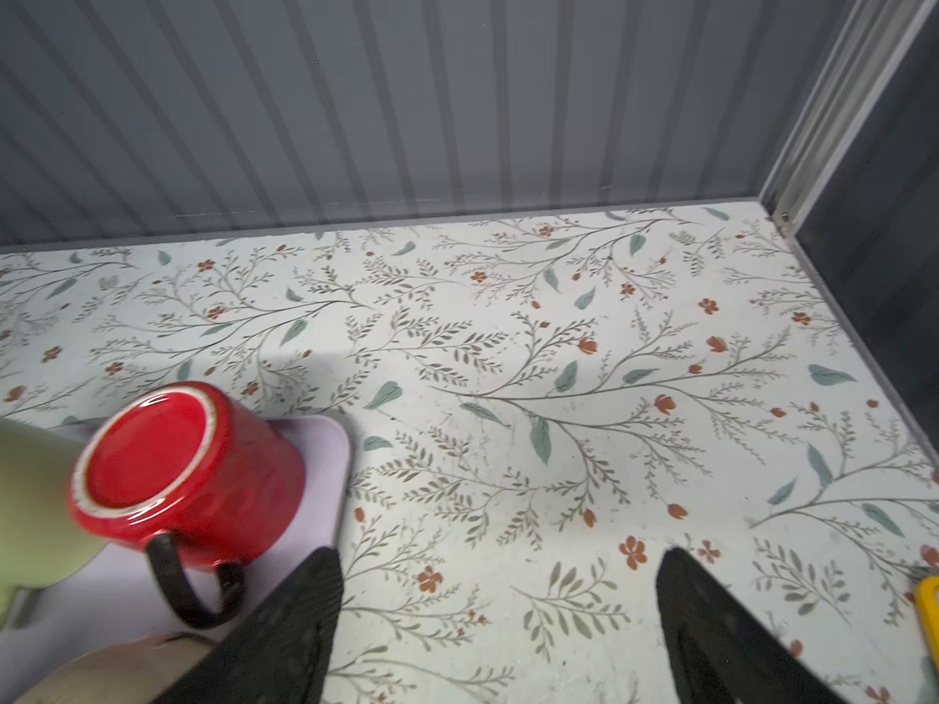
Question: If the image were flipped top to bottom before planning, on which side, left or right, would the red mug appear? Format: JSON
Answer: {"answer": "left"}

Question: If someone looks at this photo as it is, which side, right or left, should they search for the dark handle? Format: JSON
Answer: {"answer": "left"}

